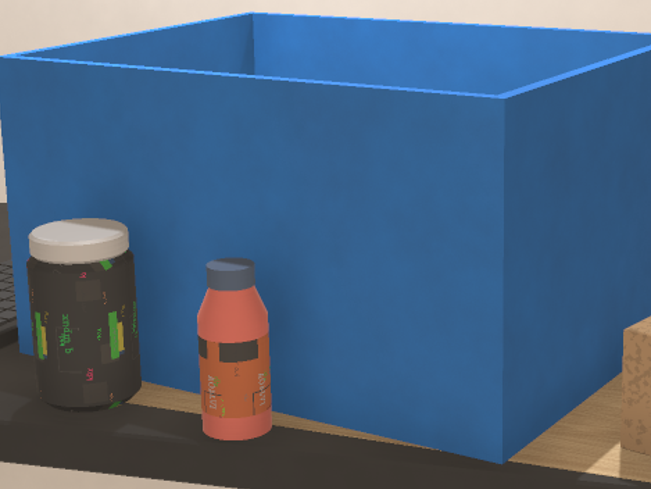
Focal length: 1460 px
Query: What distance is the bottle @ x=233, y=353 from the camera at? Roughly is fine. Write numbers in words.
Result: Ninety centimetres
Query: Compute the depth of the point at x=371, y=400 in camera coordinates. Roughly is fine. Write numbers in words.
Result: Ninety-one centimetres
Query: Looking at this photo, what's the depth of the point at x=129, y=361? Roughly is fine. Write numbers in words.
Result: Ninety-seven centimetres
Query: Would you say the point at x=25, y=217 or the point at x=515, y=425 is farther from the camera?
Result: The point at x=25, y=217
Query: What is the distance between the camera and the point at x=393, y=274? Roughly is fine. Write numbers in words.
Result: Eighty-eight centimetres
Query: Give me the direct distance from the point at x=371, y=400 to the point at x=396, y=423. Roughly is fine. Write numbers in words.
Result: Two centimetres
